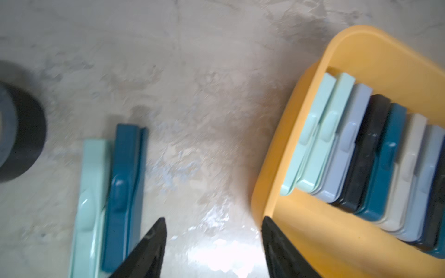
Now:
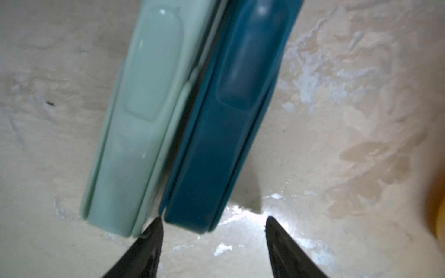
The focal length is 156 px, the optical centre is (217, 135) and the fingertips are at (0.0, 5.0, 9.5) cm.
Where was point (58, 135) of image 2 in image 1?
[48, 251]
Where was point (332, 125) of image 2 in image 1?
[187, 191]
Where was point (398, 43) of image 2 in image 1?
[198, 149]
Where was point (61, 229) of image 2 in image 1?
out of view
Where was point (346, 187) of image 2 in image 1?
[208, 217]
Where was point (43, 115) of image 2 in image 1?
[39, 243]
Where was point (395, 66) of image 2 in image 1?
[202, 157]
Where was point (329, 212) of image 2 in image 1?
[206, 235]
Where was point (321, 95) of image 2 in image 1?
[176, 180]
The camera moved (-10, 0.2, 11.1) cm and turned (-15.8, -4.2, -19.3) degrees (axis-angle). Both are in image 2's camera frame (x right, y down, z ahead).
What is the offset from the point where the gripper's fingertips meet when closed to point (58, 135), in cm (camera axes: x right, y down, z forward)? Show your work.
In image 1: (48, 251)
Lens distortion: small
Without the rotation = (48, 251) rotated by (15.8, 4.2, 19.3) degrees = (68, 142)
Parallax in x = 68 − 58 = 10 px
Pixels from centre = 68 − 217 = -149 px
Depth = (focal length × move right − pixels from centre × move ahead) ÷ parallax = (156 × (-10) − (-149) × 11.1) ÷ 10 = (-1560 − (-1653.9)) ÷ 10 = 93.9 ÷ 10 = 9.4 cm
Right of the camera = (x − centre x) × depth ÷ focal length = (58 − 217) × 9.4 ÷ 156 = -9.6 cm
Down from the camera = (y − centre y) × depth ÷ focal length = (135 − 135) × 9.4 ÷ 156 = 0.0 cm
Offset = (right, down, depth) − fingertips = (-9.6, 0.0, 9.4) − (0.0, 5.0, 9.5) = (-9.6, -5.0, -0.1) cm
Is that point where the fingertips would close? no
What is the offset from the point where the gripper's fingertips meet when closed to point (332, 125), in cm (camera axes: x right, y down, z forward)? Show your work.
In image 1: (187, 191)
Lens distortion: small
Without the rotation = (187, 191) rotated by (15.8, 4.2, 19.3) degrees = (191, 136)
Parallax in x = 191 − 332 = -141 px
Pixels from centre = 191 − 217 = -26 px
Depth = (focal length × move right − pixels from centre × move ahead) ÷ parallax = (156 × (-10) − (-26) × 11.1) ÷ (-141) = (-1560 − (-288.6)) ÷ (-141) = -1271.4 ÷ (-141) = 9.0 cm
Right of the camera = (x − centre x) × depth ÷ focal length = (332 − 217) × 9.0 ÷ 156 = 6.6 cm
Down from the camera = (y − centre y) × depth ÷ focal length = (125 − 135) × 9.0 ÷ 156 = -0.6 cm
Offset = (right, down, depth) − fingertips = (6.6, -0.6, 9.0) − (0.0, 5.0, 9.5) = (6.6, -5.6, -0.5) cm
Is that point where the fingertips would close? no
